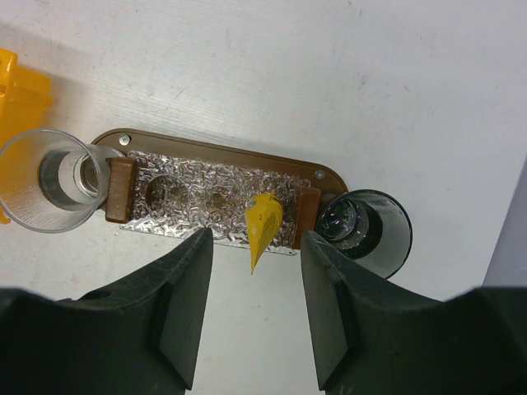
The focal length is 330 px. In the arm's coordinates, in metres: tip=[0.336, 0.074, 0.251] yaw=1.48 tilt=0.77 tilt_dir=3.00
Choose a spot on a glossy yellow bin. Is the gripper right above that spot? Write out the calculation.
Glossy yellow bin: pixel (25, 88)
Going straight down, the gripper lands at: (250, 207)
Error right in the image ~ -0.222 m
Error up in the image ~ 0.106 m
Image right, in the arm's axes = (cos(yaw), sin(yaw)) = (cos(1.48), sin(1.48)) = (0.091, 0.996)
Image up, in the arm's axes = (-sin(yaw), cos(yaw)) = (-0.996, 0.091)
Move = error right * image right + error up * image up = -0.222 * (0.091, 0.996) + 0.106 * (-0.996, 0.091) = (-0.126, -0.211) m
New position = tip + move = (0.336, 0.074) + (-0.126, -0.211) = (0.210, -0.137) m
Length of the move = sqrt((-0.126)**2 + (-0.211)**2) = 0.246 m
Lined up (within 0.02 m)? 0.246 >= 0.02, so no
